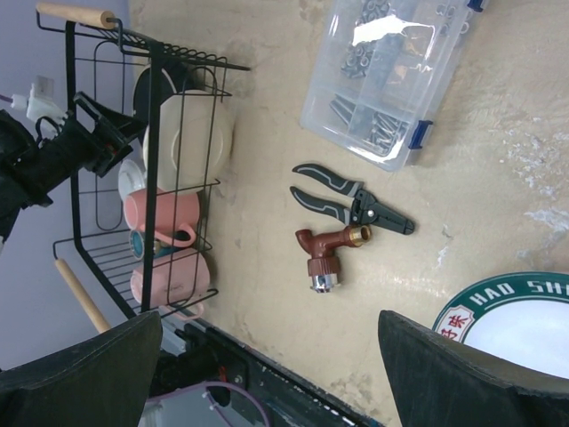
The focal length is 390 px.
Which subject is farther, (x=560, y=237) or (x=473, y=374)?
(x=560, y=237)

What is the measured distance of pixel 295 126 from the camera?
50.5cm

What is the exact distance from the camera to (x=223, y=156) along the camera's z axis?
0.58m

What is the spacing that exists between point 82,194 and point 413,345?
798 mm

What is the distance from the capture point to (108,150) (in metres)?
0.59

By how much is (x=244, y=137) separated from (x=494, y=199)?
35.2cm

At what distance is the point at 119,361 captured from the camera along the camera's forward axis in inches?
3.98

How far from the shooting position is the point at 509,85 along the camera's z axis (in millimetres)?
327

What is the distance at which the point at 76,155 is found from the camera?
1.832ft

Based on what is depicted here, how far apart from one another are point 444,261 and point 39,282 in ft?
2.50

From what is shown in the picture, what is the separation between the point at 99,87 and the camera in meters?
0.78

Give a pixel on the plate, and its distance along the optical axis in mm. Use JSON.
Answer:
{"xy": [556, 330], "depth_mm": 303}

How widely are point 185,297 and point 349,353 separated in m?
0.29

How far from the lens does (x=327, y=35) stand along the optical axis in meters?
0.41

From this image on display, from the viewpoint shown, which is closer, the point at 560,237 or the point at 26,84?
the point at 560,237

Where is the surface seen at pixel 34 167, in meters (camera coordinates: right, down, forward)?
(-0.343, -0.063, 0.515)

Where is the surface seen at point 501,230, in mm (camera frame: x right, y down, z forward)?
(194, 16, 349)

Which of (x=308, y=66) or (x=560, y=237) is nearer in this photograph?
(x=560, y=237)
